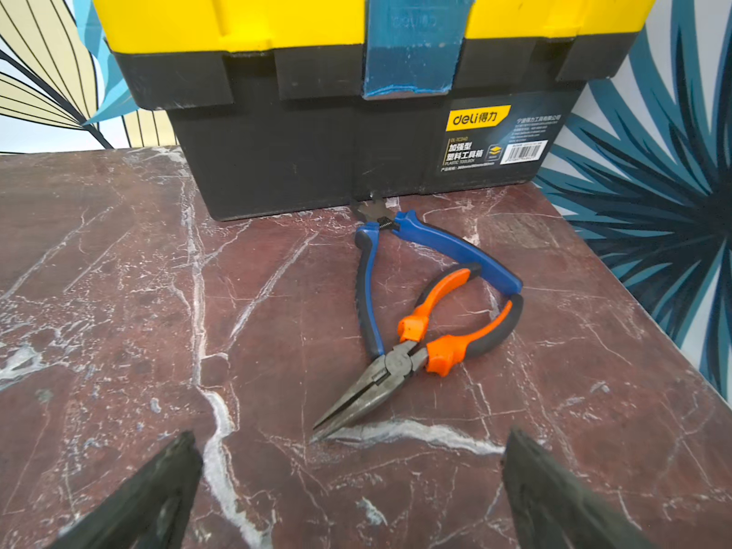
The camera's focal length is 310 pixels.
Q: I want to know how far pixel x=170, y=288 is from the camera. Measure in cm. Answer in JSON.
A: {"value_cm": 23}
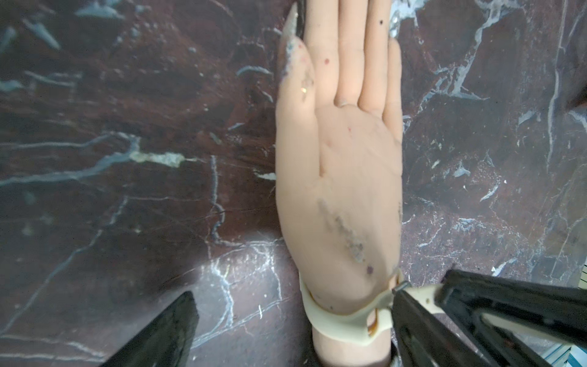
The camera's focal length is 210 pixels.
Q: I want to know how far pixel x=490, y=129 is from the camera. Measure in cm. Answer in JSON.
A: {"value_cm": 20}
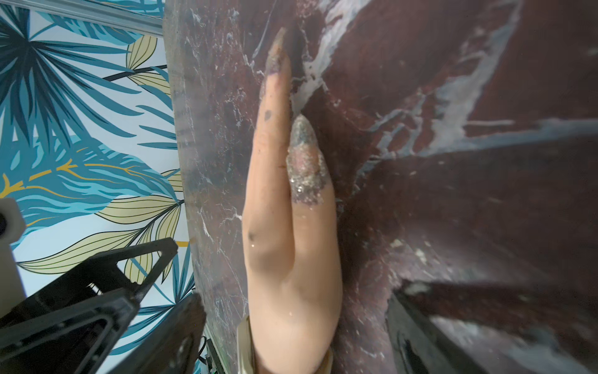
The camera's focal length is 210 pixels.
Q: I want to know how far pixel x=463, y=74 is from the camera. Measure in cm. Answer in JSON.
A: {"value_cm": 7}
